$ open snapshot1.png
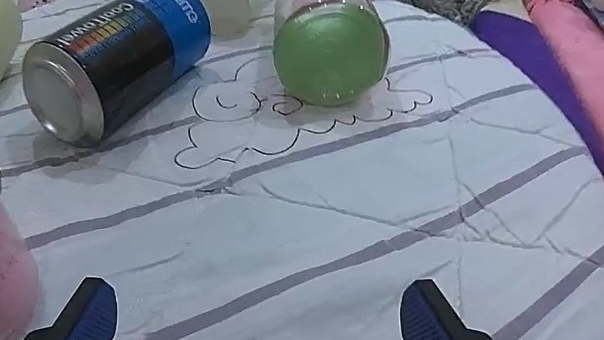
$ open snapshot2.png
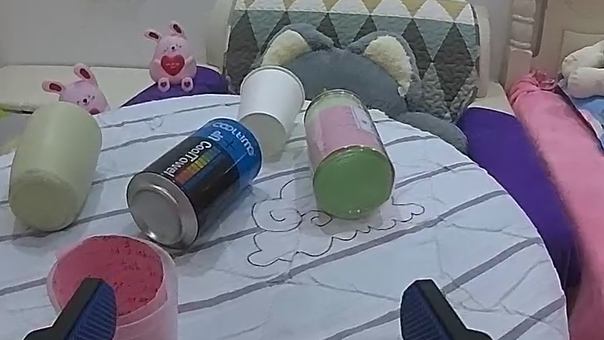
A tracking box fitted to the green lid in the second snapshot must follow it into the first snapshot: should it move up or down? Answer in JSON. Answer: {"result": "up"}
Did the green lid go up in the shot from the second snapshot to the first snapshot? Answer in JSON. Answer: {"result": "yes"}
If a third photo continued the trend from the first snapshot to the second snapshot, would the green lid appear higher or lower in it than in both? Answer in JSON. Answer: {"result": "lower"}
